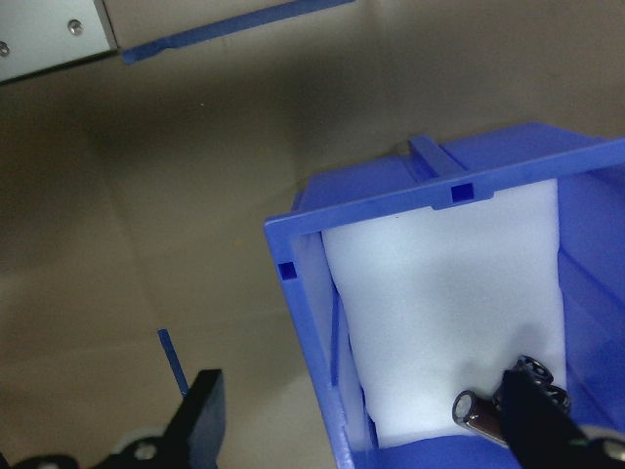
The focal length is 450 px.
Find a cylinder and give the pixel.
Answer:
(477, 409)

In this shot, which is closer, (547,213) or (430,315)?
(547,213)

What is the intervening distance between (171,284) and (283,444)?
7.88 inches

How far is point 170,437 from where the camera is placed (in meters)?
0.107

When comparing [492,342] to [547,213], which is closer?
[547,213]

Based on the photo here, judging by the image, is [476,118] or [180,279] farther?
[180,279]

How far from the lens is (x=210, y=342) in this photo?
1.373 ft

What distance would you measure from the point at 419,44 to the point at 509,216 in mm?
143

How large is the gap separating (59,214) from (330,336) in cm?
25.9

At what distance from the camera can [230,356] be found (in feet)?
1.386

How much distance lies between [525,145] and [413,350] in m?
0.190

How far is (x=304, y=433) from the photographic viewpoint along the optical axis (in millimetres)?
450

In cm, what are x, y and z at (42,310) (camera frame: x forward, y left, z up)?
(41.7, 25.3, -7.0)

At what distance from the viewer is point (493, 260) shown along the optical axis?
35.5 centimetres

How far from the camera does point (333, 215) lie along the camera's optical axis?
0.726 feet

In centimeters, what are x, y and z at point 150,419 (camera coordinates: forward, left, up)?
(45.4, 16.7, -18.6)

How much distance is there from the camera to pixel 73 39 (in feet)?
1.066

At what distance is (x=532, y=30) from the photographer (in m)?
0.317
